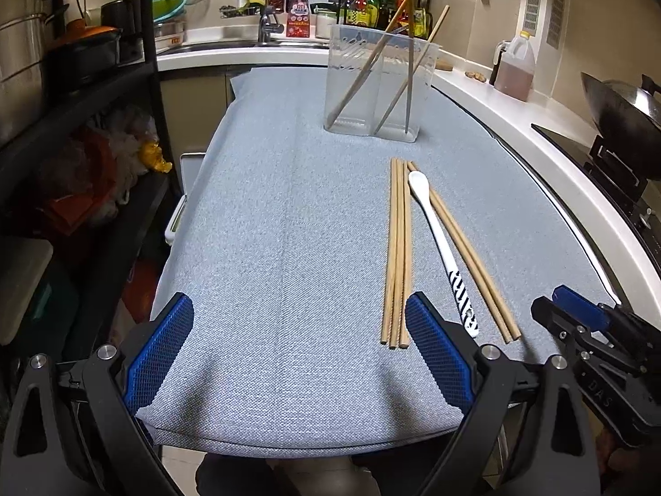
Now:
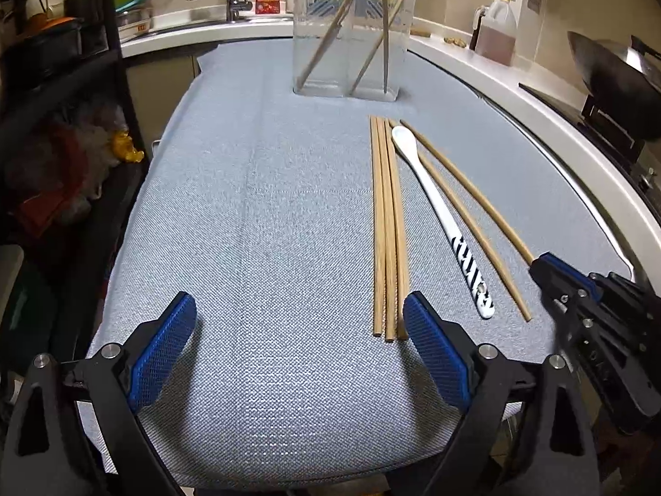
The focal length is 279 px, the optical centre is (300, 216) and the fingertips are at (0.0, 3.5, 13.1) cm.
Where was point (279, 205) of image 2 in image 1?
[312, 236]
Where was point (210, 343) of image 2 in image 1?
[257, 341]
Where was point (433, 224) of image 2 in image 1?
[436, 260]
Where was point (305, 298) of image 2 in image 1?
[331, 311]
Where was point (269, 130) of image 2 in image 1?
[303, 166]
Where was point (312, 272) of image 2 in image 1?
[337, 292]
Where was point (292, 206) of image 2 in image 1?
[323, 238]
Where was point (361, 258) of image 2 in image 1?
[375, 284]
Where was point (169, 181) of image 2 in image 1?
[217, 206]
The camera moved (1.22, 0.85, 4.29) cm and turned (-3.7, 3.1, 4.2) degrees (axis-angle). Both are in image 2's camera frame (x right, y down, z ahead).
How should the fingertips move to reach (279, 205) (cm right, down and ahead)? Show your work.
Same point in image 1: (312, 236)
Lens distortion: small
With the camera's turn undone = (312, 236) rotated by (3.7, -3.1, -4.2) degrees = (298, 218)
Shift in x = 298 - 279 = 19 px
Pixels from centre = 298 - 300 = -2 px
Depth = (focal length * move right - pixels from centre * move ahead) / shift = (279 * 1.22 - (-2) * 4.29) / 19 = (340.38 - (-8.58)) / 19 = 348.96 / 19 = 18.4 cm
Right of the camera = (x - centre x) * depth / focal length = (279 - 300) * 18.4 / 279 = -1.4 cm
Down from the camera = (y - centre y) * depth / focal length = (205 - 216) * 18.4 / 279 = -0.7 cm
Offset = (right, down, depth) - fingertips = (-1.4, -0.7, 18.4) - (0.0, 3.5, 13.1) = (-1.4, -4.2, 5.3) cm
Between the fingers? no
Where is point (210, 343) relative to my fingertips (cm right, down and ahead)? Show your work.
Same point in image 1: (257, 341)
Lens distortion: too large to triangulate
Estimated depth ≈ 11.5 cm
Right of the camera ≈ -4.2 cm
Down from the camera ≈ 5.9 cm
Offset = (right, down, depth) - fingertips = (-4.2, 5.9, 11.5) - (0.0, 3.5, 13.1) = (-4.2, 2.4, -1.6) cm
Between the fingers? no
